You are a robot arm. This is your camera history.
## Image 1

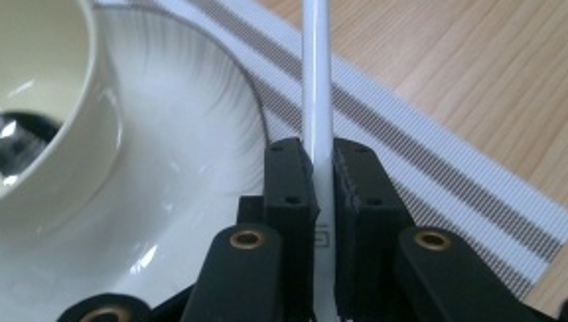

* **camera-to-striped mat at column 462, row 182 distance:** 19.6 cm.
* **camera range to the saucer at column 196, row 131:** 21.1 cm.
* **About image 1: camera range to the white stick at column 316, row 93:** 11.8 cm.
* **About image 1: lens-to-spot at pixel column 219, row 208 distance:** 19.2 cm.
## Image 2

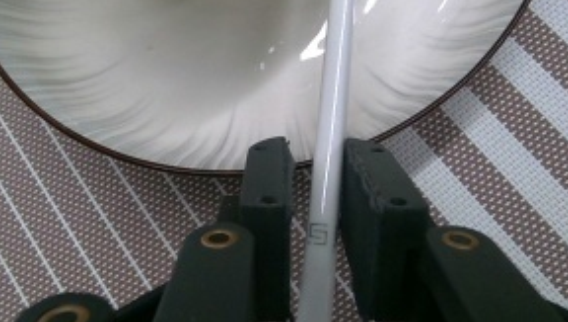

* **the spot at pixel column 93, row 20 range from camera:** 15.2 cm.
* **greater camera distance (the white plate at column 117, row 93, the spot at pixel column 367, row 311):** The white plate at column 117, row 93.
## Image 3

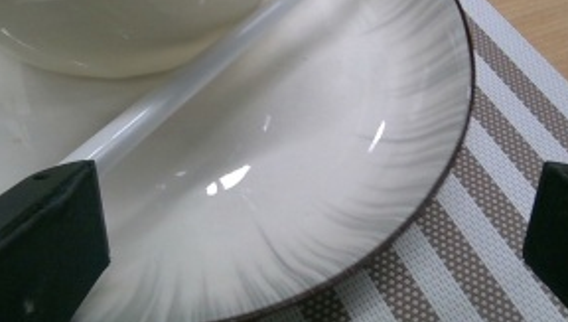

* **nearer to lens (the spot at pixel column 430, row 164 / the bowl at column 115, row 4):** The bowl at column 115, row 4.
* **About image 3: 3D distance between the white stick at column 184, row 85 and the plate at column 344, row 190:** 5.5 cm.
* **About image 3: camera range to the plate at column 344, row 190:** 12.3 cm.
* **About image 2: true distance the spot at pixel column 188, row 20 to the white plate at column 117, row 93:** 3.6 cm.
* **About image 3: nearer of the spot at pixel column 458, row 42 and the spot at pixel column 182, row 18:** The spot at pixel column 182, row 18.
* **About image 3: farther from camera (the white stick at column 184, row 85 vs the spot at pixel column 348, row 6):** The spot at pixel column 348, row 6.
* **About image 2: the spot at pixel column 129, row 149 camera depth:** 11.6 cm.
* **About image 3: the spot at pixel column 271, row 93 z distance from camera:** 14.4 cm.
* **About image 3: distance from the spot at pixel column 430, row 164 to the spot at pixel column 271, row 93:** 5.9 cm.
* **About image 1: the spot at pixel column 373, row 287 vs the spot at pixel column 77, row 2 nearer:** The spot at pixel column 373, row 287.
